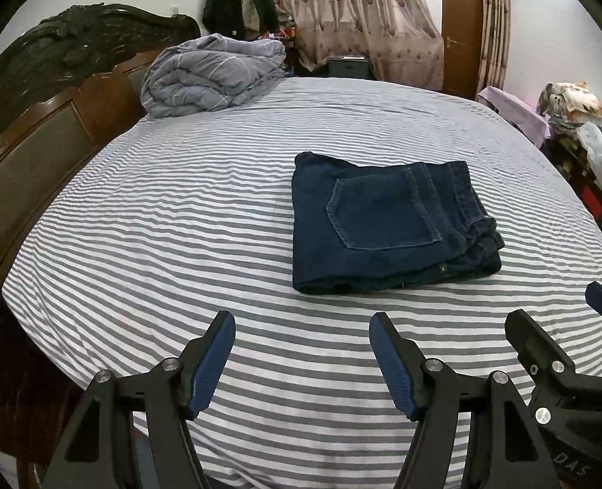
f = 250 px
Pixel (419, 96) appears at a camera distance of 91.1 cm.
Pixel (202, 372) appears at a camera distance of 7.2 cm.
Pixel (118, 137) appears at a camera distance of 80.1 cm.
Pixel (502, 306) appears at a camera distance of 23.9 cm.
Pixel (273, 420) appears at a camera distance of 18.6 cm.
